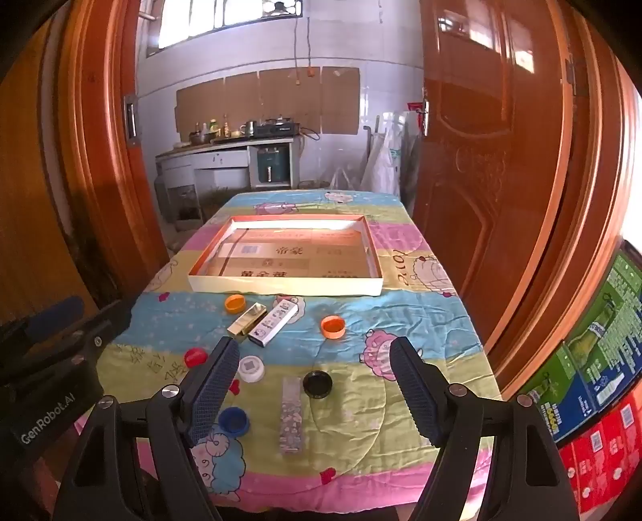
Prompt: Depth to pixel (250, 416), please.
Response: 0.21 meters

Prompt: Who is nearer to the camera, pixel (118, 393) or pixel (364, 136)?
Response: Pixel (118, 393)

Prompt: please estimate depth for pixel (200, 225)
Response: 2.03 meters

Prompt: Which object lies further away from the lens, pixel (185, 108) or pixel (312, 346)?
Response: Pixel (185, 108)

